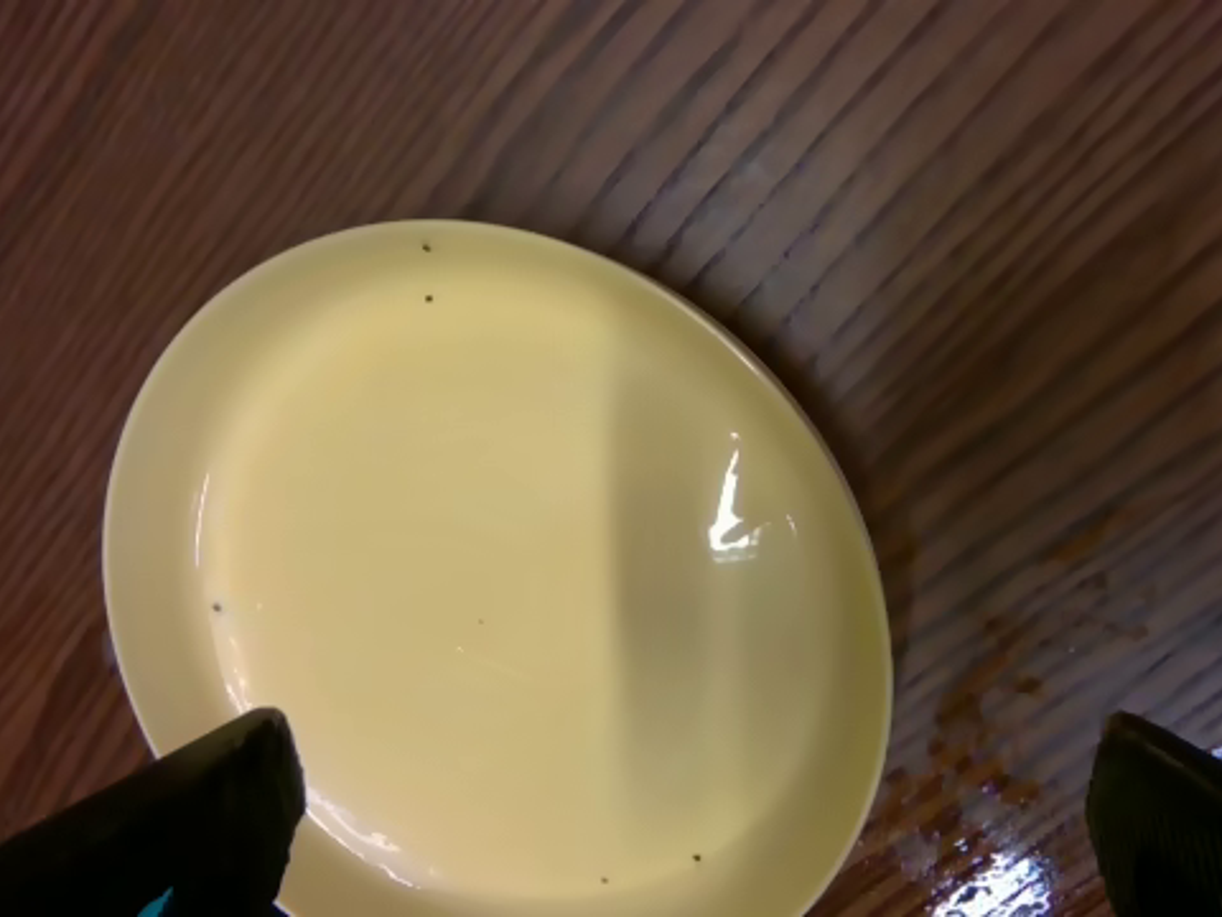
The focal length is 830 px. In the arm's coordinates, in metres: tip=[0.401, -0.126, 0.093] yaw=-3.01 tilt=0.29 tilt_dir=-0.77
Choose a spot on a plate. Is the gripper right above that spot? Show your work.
Plate: pixel (484, 536)
Where the gripper would land: (769, 532)
Offset right in the image ≈ -0.067 m
Offset up in the image ≈ -0.006 m
Image right, in the arm's axes = (cos(yaw), sin(yaw)) = (cos(-3.01), sin(-3.01)) = (-0.991, -0.131)
Image up, in the arm's axes = (-sin(yaw), cos(yaw)) = (0.131, -0.991)
Move = offset right × image right + offset up × image up = -0.067 × (-0.991, -0.131) + (-0.006) × (0.131, -0.991) = (0.066, 0.015) m
New position = tip + move = (0.401, -0.126) + (0.066, 0.015) = (0.467, -0.111) m
Distance to move = √(0.066² + 0.015²) = 0.068 m
Lined up (within 0.02 m)? 0.068 ≥ 0.02, so no
